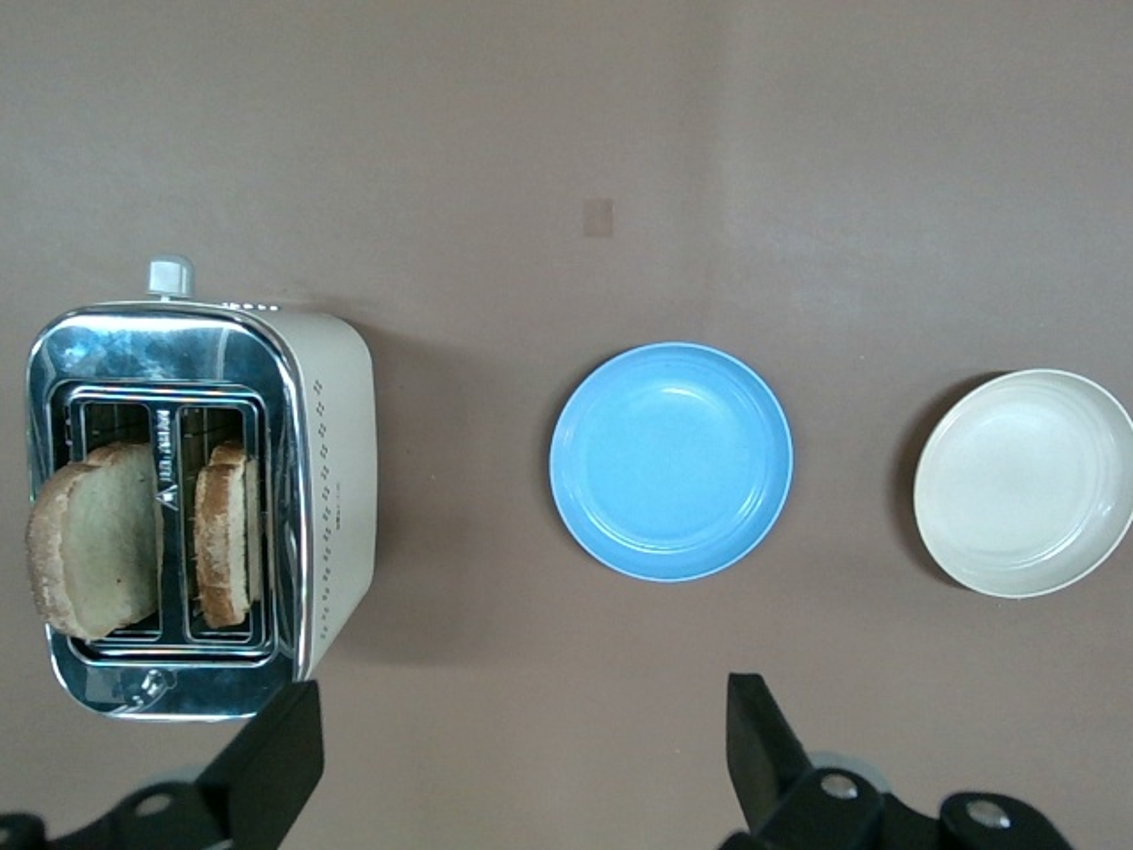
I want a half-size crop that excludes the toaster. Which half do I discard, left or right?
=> left
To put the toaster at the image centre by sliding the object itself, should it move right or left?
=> right
